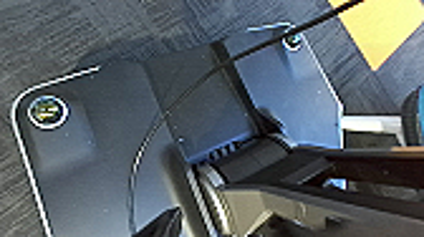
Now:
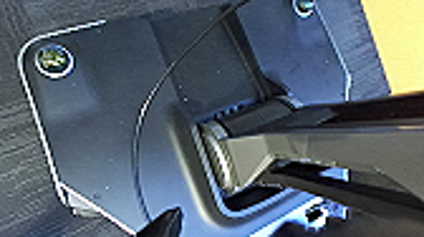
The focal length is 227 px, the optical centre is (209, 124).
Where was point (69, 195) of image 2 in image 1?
out of view
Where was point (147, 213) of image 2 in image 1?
out of view
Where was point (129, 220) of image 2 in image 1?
out of view
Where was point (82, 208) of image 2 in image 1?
out of view
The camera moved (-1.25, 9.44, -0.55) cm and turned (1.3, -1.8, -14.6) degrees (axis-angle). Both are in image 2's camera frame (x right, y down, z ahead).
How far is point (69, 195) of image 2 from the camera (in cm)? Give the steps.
Match in image 1: out of view, so can't triangulate
Depth ≈ 35.8 cm
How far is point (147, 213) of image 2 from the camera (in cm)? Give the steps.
Match in image 1: out of view, so can't triangulate
Depth ≈ 37.5 cm
